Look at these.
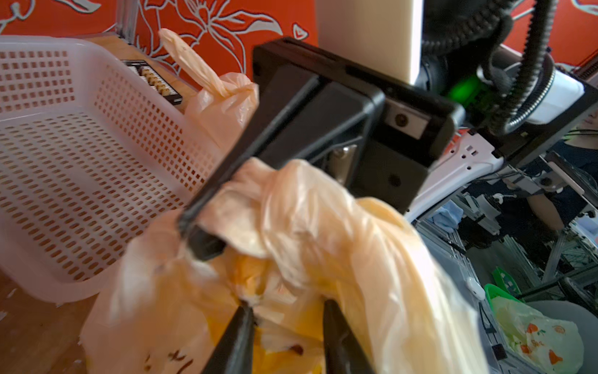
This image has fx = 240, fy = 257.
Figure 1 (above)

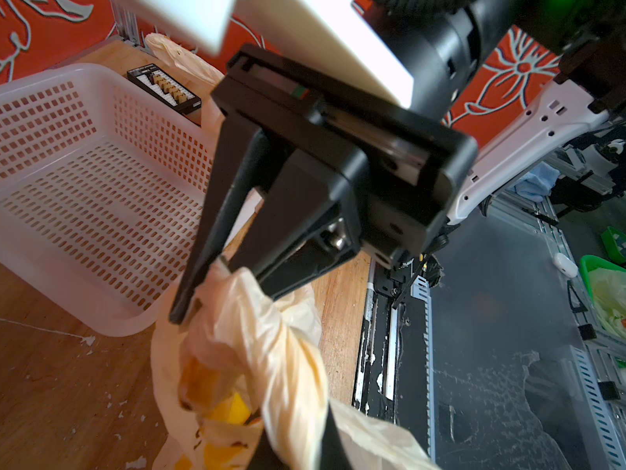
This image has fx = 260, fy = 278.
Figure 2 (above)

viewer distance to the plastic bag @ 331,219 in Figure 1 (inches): 3
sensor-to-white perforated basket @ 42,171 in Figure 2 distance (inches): 15
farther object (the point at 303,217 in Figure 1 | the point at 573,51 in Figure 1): point at 573,51 in Figure 1
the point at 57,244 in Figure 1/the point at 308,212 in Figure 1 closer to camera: point at 308,212 in Figure 1
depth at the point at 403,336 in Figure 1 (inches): 3
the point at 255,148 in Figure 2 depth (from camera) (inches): 4
